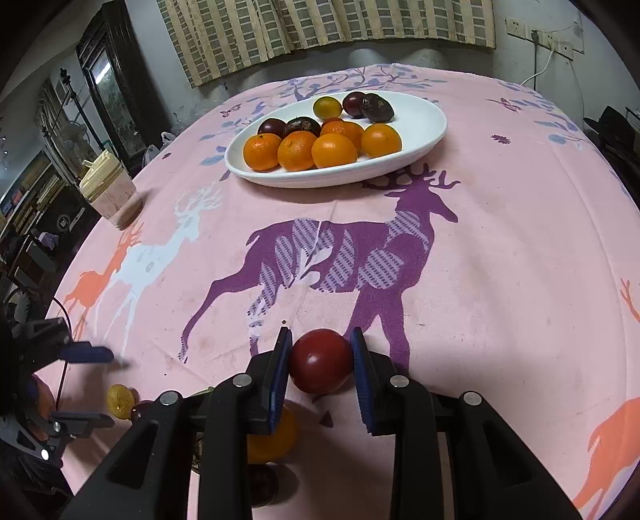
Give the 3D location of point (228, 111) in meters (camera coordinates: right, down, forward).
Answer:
(-0.232, -0.402, 0.488)

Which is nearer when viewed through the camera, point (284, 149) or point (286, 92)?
point (284, 149)

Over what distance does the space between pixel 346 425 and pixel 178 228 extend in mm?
256

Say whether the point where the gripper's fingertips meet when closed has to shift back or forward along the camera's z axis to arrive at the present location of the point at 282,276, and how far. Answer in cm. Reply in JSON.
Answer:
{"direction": "forward", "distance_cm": 4.0}

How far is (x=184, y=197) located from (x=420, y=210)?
286 millimetres

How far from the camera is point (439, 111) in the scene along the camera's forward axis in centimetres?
20.9

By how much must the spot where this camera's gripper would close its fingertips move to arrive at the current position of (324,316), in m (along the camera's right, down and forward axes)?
(0.000, -0.011, 0.016)

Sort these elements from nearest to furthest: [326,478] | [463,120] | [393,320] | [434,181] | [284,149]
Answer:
[326,478]
[393,320]
[434,181]
[284,149]
[463,120]

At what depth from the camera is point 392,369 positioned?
87mm

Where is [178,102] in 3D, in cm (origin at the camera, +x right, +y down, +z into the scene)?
(-90.7, -107.9, 108.6)

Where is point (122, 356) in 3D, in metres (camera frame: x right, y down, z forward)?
(-0.182, 0.077, 0.160)

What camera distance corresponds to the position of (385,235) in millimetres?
166

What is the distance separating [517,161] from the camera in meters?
0.18

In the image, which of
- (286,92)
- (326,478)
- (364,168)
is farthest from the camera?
(286,92)

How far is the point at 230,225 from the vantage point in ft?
0.70

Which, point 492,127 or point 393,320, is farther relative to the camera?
point 492,127

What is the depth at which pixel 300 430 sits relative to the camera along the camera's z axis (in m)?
0.11

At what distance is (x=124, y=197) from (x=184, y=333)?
0.933 ft

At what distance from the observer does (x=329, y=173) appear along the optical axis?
0.559 feet

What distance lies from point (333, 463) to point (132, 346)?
190mm

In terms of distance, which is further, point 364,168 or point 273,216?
point 273,216

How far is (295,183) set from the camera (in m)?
0.19

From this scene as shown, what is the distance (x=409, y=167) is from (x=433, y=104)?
0.373 feet

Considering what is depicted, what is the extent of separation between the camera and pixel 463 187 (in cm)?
17.5

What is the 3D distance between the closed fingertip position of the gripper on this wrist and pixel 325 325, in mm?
14

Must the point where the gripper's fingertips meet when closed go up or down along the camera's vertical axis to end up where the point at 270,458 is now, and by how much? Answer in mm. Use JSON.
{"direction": "down", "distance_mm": 44}

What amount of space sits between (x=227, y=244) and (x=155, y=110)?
1.66 m
